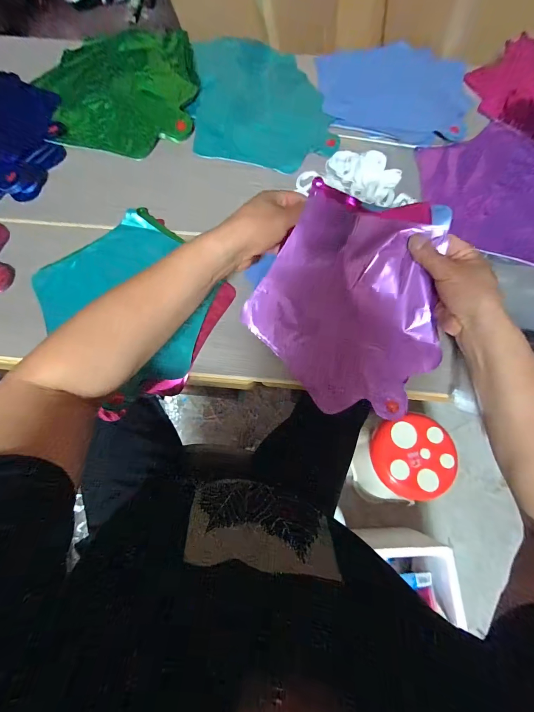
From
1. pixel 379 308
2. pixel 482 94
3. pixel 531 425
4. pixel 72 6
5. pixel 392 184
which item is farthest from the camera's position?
pixel 72 6

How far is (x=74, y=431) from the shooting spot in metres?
0.263

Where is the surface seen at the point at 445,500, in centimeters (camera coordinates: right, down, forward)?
(61.6, 50.0, 104.5)

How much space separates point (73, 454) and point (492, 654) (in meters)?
0.364

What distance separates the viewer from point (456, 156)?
478 millimetres

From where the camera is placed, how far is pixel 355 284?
36.2cm

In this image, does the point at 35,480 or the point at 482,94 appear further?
the point at 482,94

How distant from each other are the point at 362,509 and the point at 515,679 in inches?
37.41

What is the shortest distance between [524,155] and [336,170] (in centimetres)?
30.7

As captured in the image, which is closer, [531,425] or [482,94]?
[531,425]

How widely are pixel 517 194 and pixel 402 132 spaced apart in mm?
197

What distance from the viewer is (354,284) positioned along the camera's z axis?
14.25 inches

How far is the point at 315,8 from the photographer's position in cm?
58.2

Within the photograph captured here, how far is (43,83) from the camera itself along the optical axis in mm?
531

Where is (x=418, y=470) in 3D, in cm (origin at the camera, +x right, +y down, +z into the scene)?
(40.3, 30.6, 80.7)

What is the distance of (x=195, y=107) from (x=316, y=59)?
0.255 metres

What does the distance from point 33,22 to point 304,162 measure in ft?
3.231

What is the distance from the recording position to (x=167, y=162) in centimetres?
63.7

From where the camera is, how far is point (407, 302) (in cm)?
35.6

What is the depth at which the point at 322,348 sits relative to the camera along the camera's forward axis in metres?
0.372

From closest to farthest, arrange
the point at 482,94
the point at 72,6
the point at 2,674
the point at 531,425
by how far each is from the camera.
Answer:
the point at 2,674 < the point at 531,425 < the point at 482,94 < the point at 72,6

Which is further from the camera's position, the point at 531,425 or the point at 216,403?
the point at 216,403

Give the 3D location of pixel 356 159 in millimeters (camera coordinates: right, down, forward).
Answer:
(132, -291, 448)
